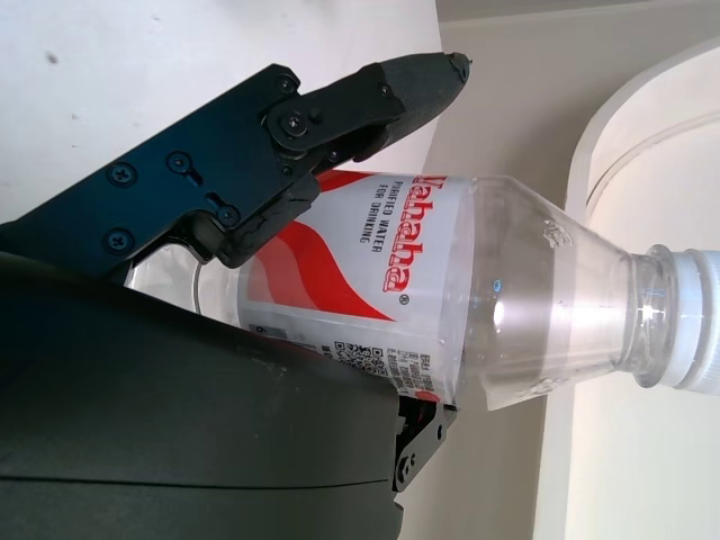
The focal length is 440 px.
From the viewpoint of this photo, the point at x=235, y=414 is six centimetres away.
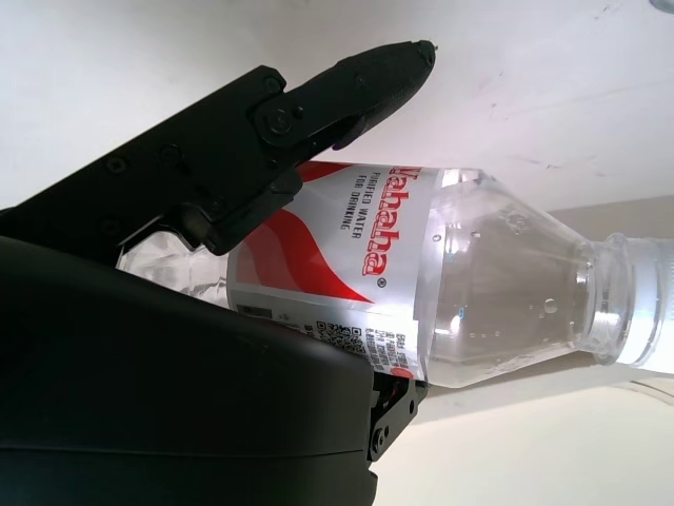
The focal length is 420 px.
From the viewpoint of this photo, the bottle at pixel x=421, y=280 is nine centimetres away.
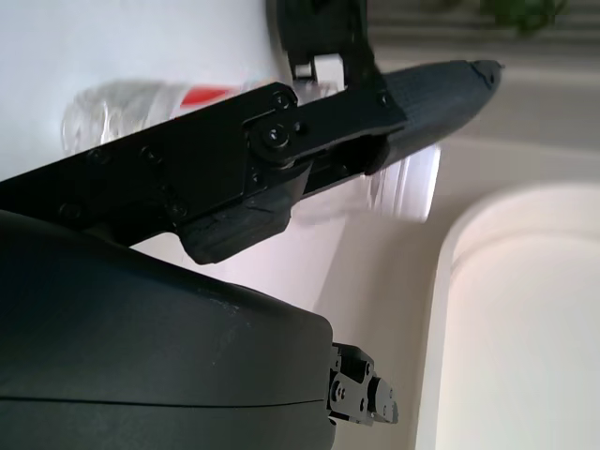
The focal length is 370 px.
From the viewpoint of this photo, the point at x=75, y=104 is seventeen centimetres away.
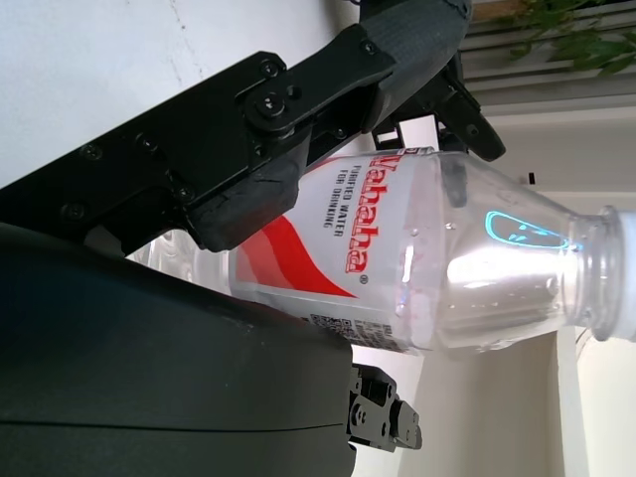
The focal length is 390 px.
From the viewpoint of this photo, the point at x=43, y=157 is twelve centimetres away.
